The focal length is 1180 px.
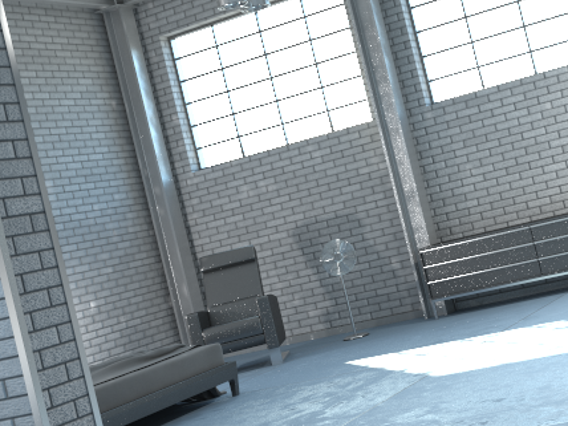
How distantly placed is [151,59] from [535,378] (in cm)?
759

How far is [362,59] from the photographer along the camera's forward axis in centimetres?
1132

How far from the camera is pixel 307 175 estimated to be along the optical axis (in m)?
12.1

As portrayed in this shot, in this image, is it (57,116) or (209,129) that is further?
(209,129)

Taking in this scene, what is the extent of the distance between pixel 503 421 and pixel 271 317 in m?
5.34

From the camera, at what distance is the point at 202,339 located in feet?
34.9

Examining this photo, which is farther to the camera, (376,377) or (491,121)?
(491,121)

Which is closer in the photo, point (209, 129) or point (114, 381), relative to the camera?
point (114, 381)

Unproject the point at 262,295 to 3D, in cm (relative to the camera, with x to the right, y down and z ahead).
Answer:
(-20, 77, 1117)

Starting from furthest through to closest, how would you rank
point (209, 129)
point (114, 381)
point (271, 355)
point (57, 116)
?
point (209, 129)
point (57, 116)
point (271, 355)
point (114, 381)

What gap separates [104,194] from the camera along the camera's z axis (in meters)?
12.3

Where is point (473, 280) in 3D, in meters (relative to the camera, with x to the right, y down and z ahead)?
(1.74, 0.63, 10.75)

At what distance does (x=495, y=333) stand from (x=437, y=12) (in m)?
3.95

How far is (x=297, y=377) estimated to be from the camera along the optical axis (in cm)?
922

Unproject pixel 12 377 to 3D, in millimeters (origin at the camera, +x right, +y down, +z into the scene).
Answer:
(-978, 597, 4460)

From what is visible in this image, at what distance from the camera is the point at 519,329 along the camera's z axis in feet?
28.2

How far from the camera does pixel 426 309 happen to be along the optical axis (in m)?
11.3

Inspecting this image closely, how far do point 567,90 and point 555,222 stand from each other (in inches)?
50.6

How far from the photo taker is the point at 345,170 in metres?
11.9

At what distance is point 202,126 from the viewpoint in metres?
12.9

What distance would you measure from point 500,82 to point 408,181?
1.31m

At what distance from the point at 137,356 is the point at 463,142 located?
13.4 ft

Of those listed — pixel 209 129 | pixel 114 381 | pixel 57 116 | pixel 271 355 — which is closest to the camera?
pixel 114 381
